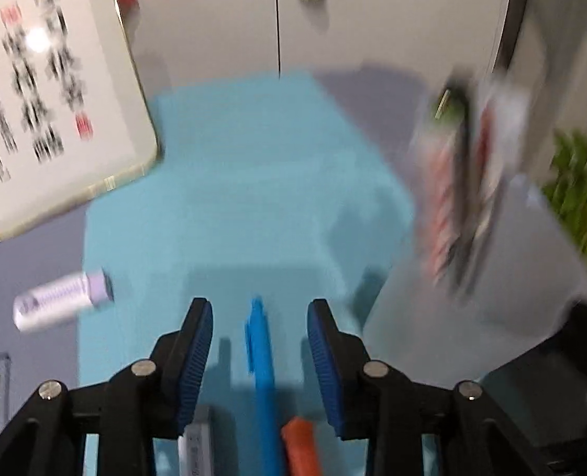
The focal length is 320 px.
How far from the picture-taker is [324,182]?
24.5 centimetres

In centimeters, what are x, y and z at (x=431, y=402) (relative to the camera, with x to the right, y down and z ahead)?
(3.5, 4.0, 6.7)

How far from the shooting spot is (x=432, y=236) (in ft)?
0.300

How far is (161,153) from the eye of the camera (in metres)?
0.267

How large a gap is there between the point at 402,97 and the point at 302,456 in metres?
0.367

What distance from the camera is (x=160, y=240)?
0.207m

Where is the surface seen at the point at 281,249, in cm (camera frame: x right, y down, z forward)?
(-0.8, 0.8, 20.6)

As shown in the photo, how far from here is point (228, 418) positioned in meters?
0.141

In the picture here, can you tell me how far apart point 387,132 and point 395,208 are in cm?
10.2

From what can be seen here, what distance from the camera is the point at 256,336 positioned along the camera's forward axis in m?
0.161

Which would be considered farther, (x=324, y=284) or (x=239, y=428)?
(x=324, y=284)

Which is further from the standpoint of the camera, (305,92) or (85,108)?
(305,92)

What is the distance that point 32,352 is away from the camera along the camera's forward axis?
14.7 centimetres

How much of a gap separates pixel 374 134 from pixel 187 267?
207 mm

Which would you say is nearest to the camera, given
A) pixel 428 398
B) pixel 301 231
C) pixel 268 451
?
pixel 428 398

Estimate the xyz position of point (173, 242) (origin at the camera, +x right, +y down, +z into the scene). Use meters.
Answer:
(-0.081, 0.003, 0.207)

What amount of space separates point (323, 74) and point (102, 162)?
285 millimetres

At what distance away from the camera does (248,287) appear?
188 millimetres

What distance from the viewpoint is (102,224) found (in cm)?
21.4

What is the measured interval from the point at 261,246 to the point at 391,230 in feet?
0.299

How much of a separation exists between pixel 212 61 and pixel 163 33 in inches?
4.08

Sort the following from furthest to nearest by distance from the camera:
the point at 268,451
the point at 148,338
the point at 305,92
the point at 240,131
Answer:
the point at 305,92, the point at 240,131, the point at 148,338, the point at 268,451

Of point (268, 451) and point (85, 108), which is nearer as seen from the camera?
point (268, 451)
